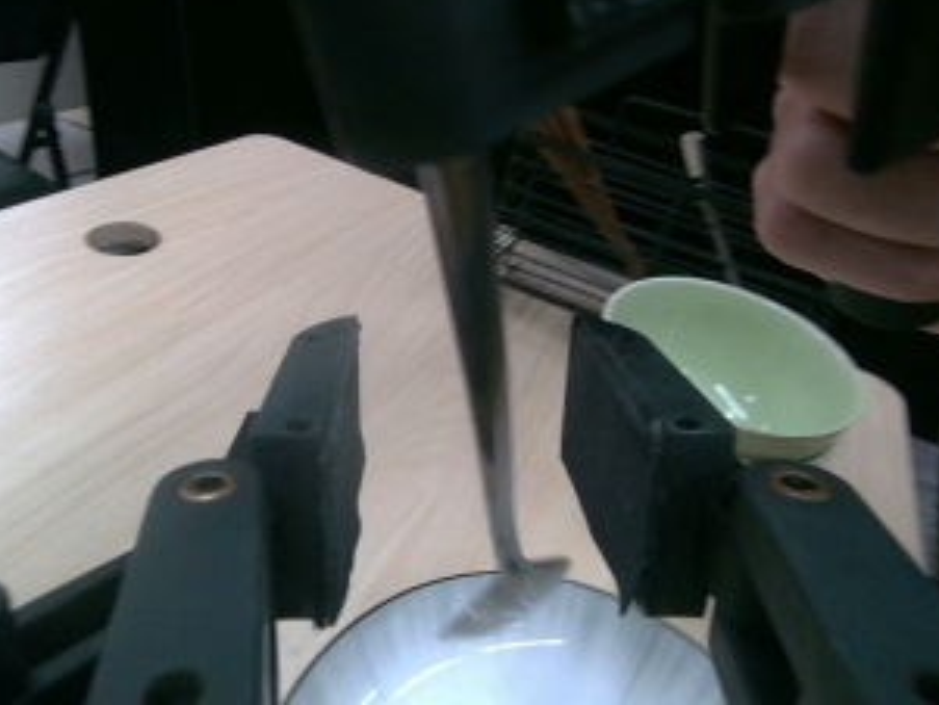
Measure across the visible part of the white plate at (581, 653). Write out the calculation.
Real size ≈ 12.3 cm
Edges: (338, 639), (684, 639)
Size in pixels = 684 − 338 = 346 px
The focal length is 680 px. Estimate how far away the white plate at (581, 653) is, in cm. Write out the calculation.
Depth = focal length × real size / size in pixels = 680 × 12.3 / 346 = 24.2 cm
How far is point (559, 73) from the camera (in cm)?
6.4
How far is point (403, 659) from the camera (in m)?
0.231
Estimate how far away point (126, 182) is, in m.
0.543
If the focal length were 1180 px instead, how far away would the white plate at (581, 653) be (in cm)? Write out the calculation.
Depth = focal length × real size / size in pixels = 1180 × 12.3 / 346 = 41.9 cm
